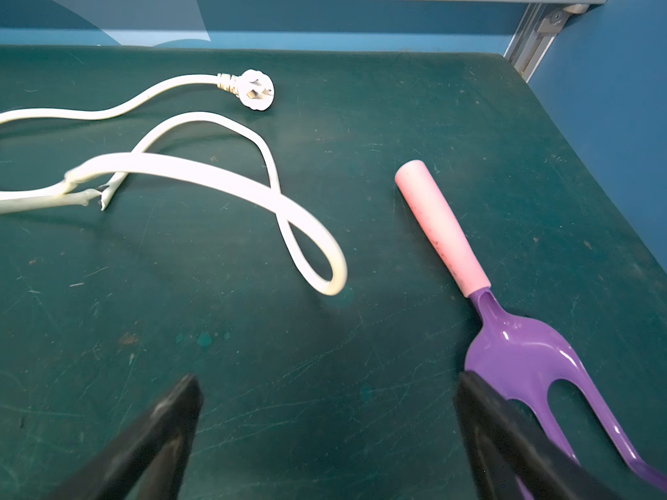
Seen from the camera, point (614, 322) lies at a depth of 0.20 m.
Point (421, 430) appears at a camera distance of 0.16 m.
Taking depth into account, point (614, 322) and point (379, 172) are 0.19 m apart.
